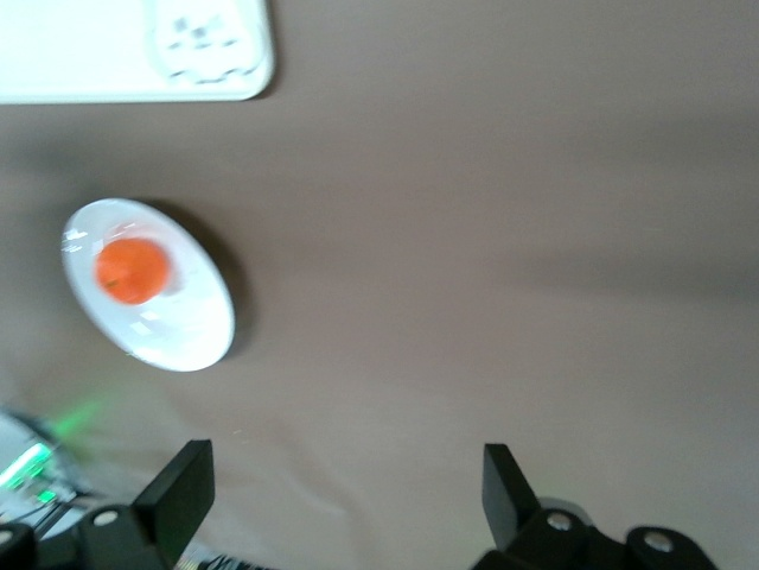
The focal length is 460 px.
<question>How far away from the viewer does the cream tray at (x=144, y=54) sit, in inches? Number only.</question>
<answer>16.5</answer>
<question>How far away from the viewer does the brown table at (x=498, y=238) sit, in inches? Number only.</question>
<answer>15.7</answer>
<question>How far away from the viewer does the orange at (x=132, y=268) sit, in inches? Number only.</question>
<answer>19.2</answer>
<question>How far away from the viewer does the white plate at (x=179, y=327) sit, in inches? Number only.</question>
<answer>22.7</answer>
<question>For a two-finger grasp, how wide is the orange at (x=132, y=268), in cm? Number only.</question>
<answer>7.6</answer>
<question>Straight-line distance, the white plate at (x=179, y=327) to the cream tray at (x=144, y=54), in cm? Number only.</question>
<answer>31.0</answer>
